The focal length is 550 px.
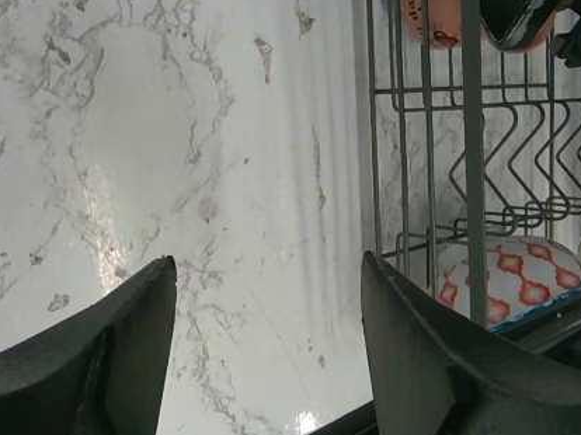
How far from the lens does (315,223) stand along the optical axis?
359 millimetres

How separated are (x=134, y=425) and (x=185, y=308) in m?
0.209

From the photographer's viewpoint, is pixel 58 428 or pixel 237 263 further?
pixel 237 263

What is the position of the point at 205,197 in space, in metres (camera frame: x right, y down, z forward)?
(-0.048, -0.012, 0.311)

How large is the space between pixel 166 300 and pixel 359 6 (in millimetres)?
288

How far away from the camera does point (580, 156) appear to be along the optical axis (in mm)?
547

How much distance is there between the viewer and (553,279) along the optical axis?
31.7 centimetres

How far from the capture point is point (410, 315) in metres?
0.101

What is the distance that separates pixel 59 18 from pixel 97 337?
0.215m

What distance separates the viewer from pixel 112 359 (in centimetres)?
9.0

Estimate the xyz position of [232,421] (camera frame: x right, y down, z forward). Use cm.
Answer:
(-3.6, 12.4, 33.8)

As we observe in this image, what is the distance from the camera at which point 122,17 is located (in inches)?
10.70

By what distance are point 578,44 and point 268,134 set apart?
0.553 ft

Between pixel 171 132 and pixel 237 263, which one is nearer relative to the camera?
pixel 171 132

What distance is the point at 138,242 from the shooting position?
0.952ft

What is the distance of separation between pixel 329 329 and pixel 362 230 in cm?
7.1

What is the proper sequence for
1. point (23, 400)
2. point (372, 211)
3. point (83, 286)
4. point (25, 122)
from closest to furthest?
point (23, 400), point (25, 122), point (83, 286), point (372, 211)

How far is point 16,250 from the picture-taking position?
0.836ft

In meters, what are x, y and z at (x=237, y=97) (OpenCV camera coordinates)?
(-0.031, -0.069, 0.315)

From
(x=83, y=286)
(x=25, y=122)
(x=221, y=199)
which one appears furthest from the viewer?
(x=221, y=199)

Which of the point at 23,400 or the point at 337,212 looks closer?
the point at 23,400

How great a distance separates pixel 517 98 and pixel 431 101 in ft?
0.367

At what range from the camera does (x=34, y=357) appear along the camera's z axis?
82mm
